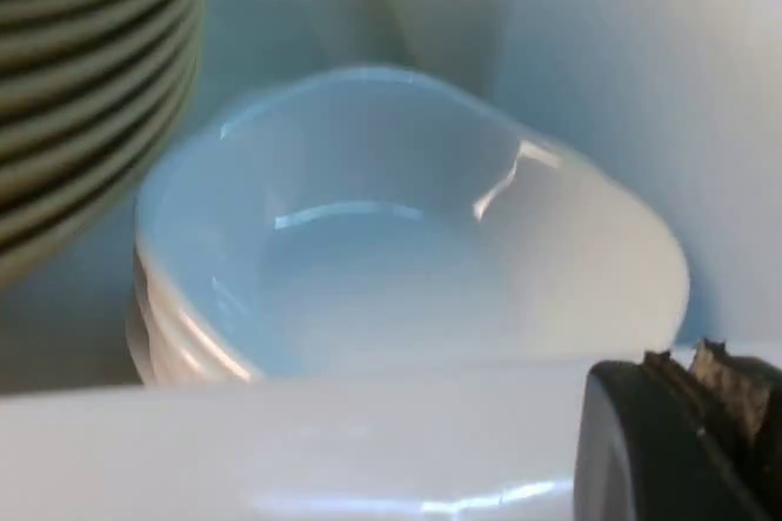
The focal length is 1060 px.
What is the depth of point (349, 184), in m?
0.305
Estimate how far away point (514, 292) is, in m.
0.288
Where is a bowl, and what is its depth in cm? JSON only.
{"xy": [380, 236], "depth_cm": 29.7}
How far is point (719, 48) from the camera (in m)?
0.281
